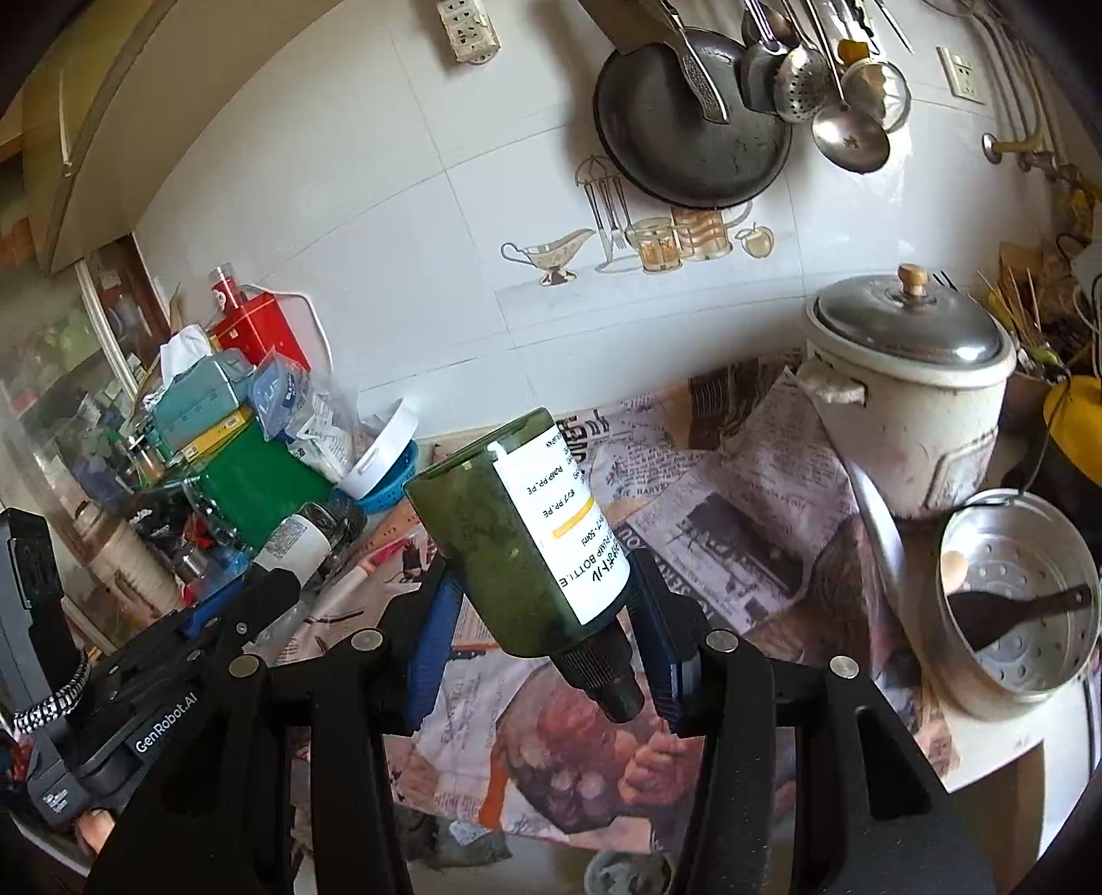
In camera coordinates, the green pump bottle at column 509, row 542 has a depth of 9.1 cm.
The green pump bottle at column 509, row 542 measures 3.9 cm across.
